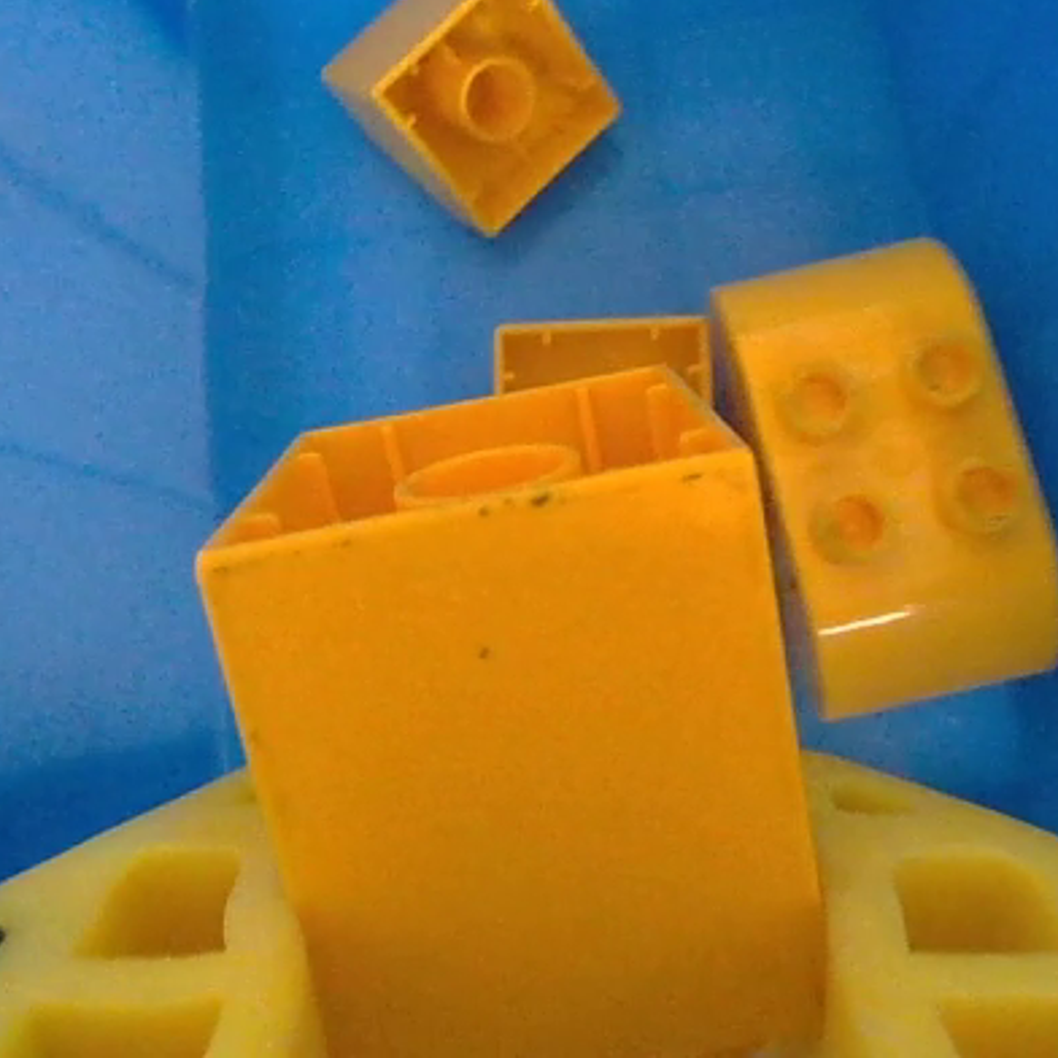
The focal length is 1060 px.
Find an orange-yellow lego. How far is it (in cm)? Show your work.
Location: (870, 398)
Edge pixels: (838, 259), (953, 690)
Span in the image = √((953 − 838)² + (690 − 259)²) = 446 px
True span ≈ 5.8 cm
Distance = focal length × true span ÷ span in the image = 1060 × 5.8 ÷ 446 = 13.8 cm
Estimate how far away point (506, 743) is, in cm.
6.2
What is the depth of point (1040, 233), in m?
0.132
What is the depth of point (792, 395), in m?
0.132
